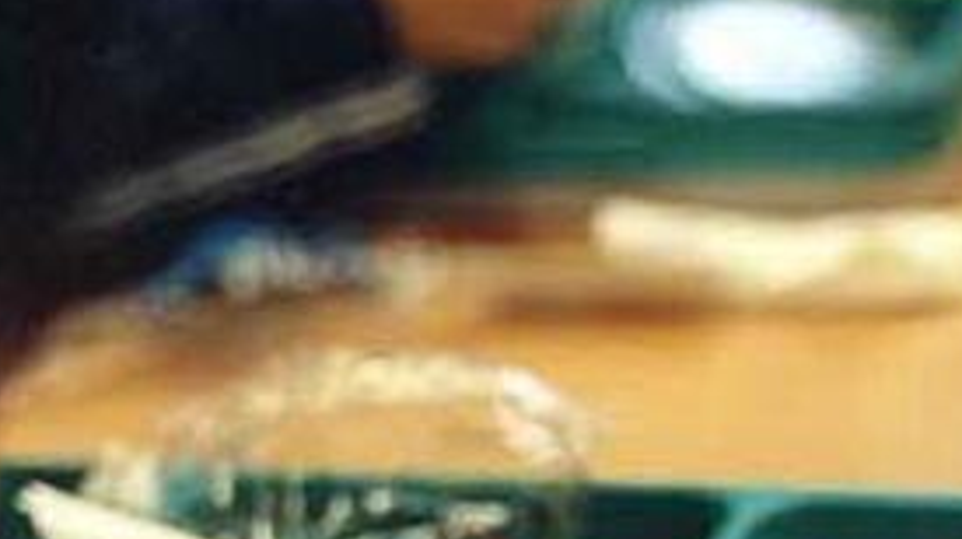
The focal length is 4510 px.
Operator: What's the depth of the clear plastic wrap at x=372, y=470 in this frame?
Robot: About 132.5 cm.
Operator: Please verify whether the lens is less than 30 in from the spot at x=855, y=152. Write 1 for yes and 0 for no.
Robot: 0
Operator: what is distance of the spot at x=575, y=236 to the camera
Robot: About 150.2 cm.
